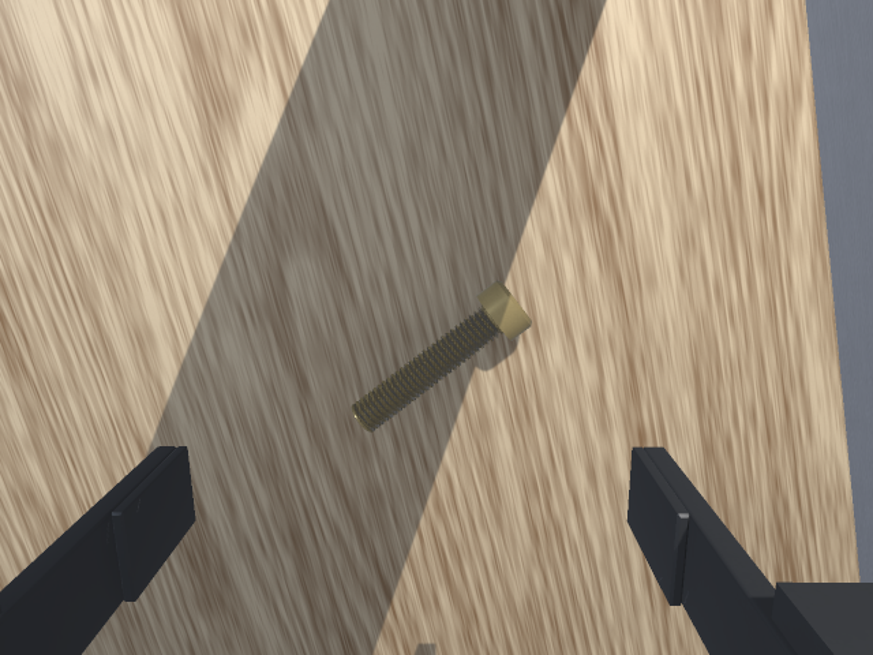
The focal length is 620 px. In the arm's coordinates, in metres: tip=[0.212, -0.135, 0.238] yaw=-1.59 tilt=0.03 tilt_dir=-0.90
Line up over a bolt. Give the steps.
Bolt: at (444, 356)
Spot straight below the gripper: (421, 338)
Gap right in the image ~ 0.010 m
Gap up in the image ~ -0.004 m
Image right, in the arm's axes = (cos(yaw), sin(yaw)) = (cos(-1.59), sin(-1.59)) = (-0.019, -1.000)
Image up, in the arm's axes = (-sin(yaw), cos(yaw)) = (1.000, -0.019)
Move = gap right * image right + gap up * image up = 0.010 * (-0.019, -1.000) + (-0.004) * (1.000, -0.019) = (-0.004, -0.010) m
Target = tip + move = (0.212, -0.135) + (-0.004, -0.010) = (0.208, -0.145) m
Length of the move = sqrt((-0.004)**2 + (-0.010)**2) = 0.011 m
Lined up before moving (within 0.02 m)? 0.011 < 0.02, so yes
